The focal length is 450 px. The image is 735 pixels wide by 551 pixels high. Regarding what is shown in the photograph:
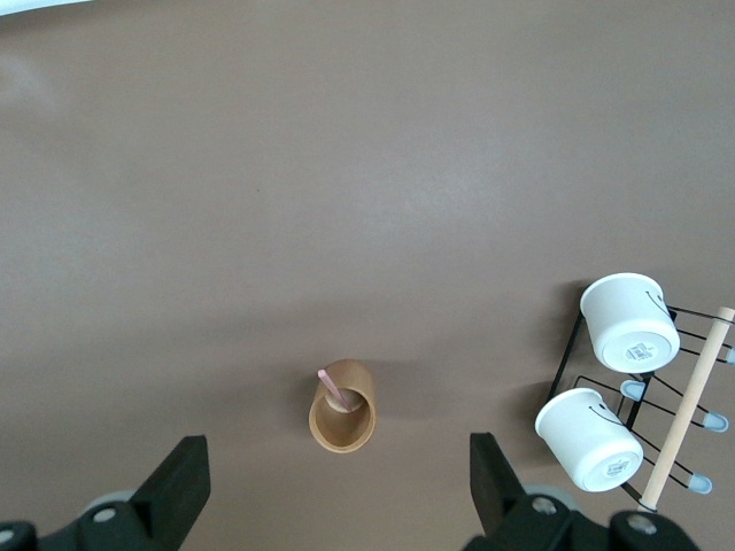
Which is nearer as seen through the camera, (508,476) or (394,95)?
(508,476)

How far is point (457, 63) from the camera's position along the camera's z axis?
61.3 cm

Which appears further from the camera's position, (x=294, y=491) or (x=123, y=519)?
(x=294, y=491)

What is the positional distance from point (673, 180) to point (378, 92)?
1.444 feet

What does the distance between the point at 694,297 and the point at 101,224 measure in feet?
2.826

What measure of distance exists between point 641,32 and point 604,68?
69 millimetres

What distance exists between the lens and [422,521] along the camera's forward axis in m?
0.669

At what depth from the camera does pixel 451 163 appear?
2.051ft

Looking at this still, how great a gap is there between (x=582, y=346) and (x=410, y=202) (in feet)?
1.074

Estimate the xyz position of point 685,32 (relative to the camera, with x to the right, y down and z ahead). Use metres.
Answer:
(0.438, -0.340, 0.613)

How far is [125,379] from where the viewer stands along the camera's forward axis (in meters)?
0.642

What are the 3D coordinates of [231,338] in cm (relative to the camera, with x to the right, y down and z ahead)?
(-20.0, 8.8, 64.1)

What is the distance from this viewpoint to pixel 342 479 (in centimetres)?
66.1

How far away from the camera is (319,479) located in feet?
2.166

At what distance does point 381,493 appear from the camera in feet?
2.179

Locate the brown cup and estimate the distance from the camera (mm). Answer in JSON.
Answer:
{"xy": [342, 404], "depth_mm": 626}

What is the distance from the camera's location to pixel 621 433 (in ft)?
1.645

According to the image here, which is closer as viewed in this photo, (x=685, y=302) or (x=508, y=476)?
(x=508, y=476)
